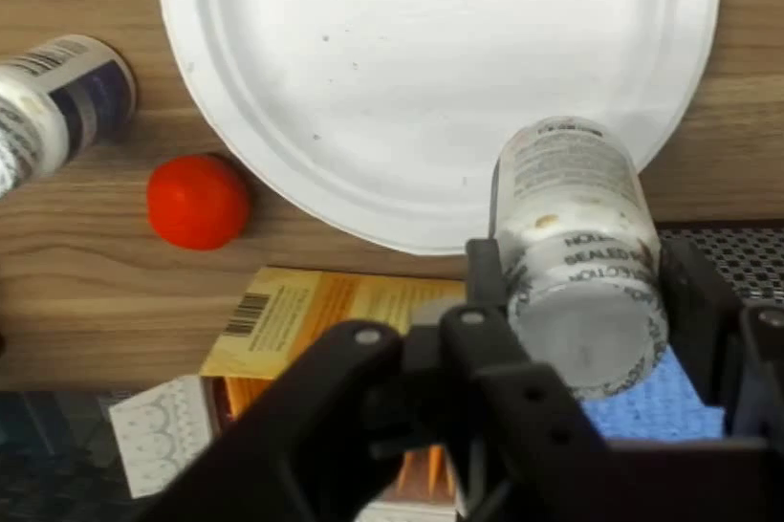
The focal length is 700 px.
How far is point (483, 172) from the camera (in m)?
0.323
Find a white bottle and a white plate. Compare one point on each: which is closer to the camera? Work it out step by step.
White bottle: pixel (576, 223), depth ≈ 16.6 cm
White plate: pixel (414, 3), depth ≈ 29.3 cm
Comparison: 16.6 < 29.3
Closer to the camera: white bottle
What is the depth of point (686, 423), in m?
0.272
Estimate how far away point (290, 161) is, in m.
0.313
